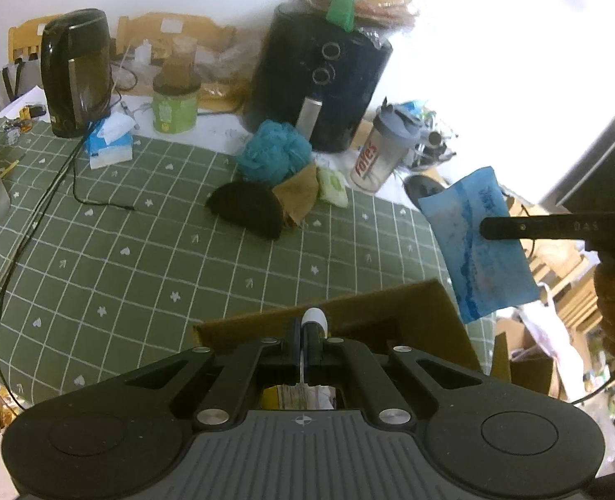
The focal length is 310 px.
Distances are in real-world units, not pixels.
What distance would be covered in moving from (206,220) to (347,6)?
0.379 m

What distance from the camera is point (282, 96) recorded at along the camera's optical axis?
0.513 meters

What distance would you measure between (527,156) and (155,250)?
1186mm

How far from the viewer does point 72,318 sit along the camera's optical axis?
0.302 meters

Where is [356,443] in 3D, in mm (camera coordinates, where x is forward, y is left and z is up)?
(50, -9, -37)

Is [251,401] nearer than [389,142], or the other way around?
[251,401]

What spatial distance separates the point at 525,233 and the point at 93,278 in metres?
0.474

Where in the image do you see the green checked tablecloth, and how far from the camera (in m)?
(140, 248), 0.391 m

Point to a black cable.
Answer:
(32, 229)

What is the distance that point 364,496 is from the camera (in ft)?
0.120

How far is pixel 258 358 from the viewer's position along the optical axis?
0.289 feet

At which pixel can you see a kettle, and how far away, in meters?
[76, 72], 0.366 meters

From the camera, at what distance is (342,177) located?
0.590 metres

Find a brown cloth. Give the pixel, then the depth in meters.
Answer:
(299,190), 0.510 meters

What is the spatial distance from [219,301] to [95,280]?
179 millimetres

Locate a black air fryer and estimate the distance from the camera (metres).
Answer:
(321,87), 0.492 metres

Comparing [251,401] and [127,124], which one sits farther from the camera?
[127,124]

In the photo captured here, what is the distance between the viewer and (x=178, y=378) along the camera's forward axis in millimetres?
71

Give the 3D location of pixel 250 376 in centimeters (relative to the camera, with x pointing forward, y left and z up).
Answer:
(7.5, 1.5, -3.3)

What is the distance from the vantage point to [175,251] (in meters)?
0.408

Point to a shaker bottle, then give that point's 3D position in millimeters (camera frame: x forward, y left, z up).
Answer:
[382,155], at (522, -134, 169)

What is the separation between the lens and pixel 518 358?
656mm

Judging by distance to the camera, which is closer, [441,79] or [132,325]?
[132,325]
